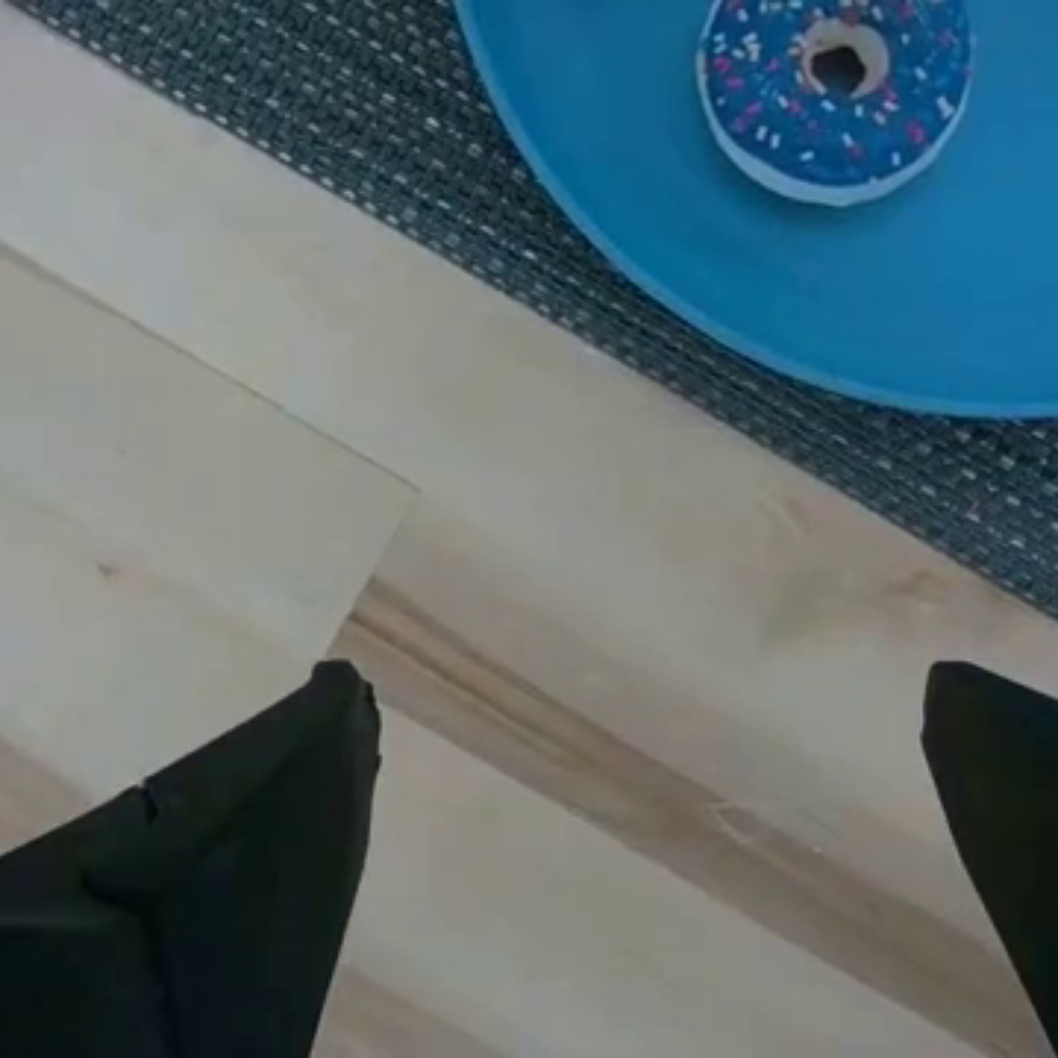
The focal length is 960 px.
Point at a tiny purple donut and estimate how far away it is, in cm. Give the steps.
Pixel: (833, 74)
Endpoints: (703, 102), (965, 102)
Span in the image = 965 - 703 = 262 px
Actual span ≈ 4.6 cm
Depth = focal length × actual span / span in the image = 960 × 4.6 / 262 = 16.9 cm
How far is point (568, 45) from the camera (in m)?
0.185
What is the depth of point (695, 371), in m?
0.192
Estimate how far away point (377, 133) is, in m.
0.192
